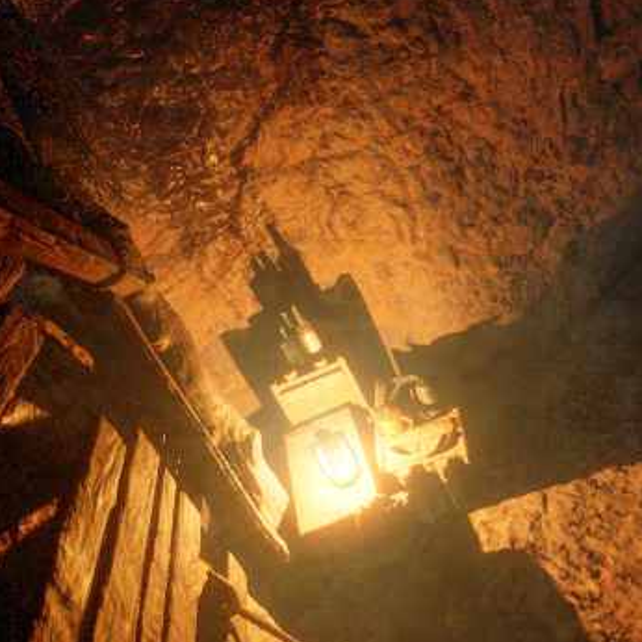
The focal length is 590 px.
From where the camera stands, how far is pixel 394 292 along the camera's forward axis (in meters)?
5.49

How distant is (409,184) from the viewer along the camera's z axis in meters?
4.94

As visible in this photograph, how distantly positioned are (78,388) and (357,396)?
2.50 meters

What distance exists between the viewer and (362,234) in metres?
5.17

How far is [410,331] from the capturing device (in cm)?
562

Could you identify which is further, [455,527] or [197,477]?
[455,527]

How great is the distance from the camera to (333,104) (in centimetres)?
455

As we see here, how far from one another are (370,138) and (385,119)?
0.61 ft

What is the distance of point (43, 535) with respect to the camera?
8.84ft

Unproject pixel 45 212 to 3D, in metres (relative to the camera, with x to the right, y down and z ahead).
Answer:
(-1.16, -0.46, 2.36)

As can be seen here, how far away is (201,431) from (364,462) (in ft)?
4.59

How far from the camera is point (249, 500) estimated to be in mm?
3905

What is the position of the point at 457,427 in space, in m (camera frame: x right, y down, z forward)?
(0.95, 0.73, 4.47)

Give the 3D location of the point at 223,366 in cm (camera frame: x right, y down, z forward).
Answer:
(-97, 43, 582)

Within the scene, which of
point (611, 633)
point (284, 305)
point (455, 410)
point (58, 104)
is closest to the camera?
point (58, 104)

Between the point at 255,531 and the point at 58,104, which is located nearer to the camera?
the point at 58,104

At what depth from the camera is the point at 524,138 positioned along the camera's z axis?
16.9 feet

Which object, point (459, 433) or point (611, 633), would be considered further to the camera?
point (459, 433)

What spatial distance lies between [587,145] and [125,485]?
4.74 metres

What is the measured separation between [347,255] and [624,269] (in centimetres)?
268

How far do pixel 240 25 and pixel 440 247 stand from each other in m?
2.49

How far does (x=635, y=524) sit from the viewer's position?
392 cm

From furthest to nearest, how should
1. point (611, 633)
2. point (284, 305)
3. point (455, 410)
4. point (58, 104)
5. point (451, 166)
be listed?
point (284, 305), point (451, 166), point (455, 410), point (611, 633), point (58, 104)
